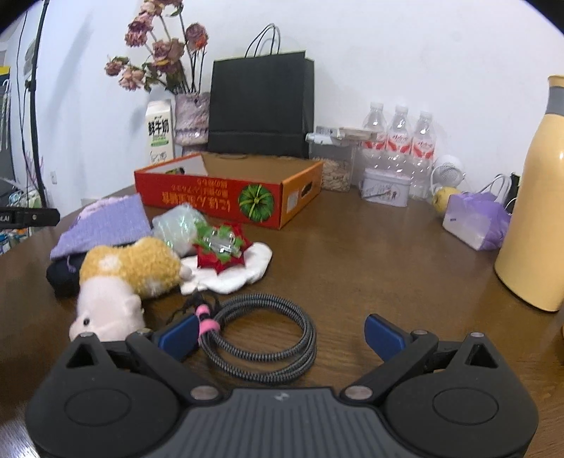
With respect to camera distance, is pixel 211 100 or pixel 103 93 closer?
pixel 211 100

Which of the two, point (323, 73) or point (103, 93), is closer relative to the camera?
point (323, 73)

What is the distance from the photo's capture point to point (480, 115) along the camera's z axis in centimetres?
44.7

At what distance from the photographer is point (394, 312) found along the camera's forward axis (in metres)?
0.23

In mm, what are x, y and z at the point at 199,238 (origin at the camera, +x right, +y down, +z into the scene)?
(-85, -16, 259)

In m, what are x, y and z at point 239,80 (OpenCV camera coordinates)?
(-0.103, -0.416, 0.522)

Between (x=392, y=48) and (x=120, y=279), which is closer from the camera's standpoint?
(x=120, y=279)

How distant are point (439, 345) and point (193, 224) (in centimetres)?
26.6

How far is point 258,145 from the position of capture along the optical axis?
0.58 m

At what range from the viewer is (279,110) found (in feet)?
1.73

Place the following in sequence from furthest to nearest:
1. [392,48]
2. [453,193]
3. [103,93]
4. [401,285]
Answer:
[103,93] > [392,48] > [453,193] > [401,285]

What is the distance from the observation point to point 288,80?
19.05 inches

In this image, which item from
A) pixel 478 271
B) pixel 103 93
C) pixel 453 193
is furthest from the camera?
pixel 103 93

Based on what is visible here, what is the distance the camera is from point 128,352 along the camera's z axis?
7.5 cm

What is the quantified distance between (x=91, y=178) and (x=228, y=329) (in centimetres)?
128.4

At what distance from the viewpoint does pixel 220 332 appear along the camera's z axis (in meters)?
0.20

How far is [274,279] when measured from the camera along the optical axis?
0.903 ft

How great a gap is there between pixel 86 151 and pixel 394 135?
130.6 cm

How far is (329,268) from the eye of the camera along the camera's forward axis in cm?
29.8

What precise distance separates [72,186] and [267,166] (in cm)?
128.4

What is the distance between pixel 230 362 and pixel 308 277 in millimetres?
136

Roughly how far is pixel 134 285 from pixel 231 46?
0.73m

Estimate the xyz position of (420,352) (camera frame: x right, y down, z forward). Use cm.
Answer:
(4.5, 3.2, 7.3)
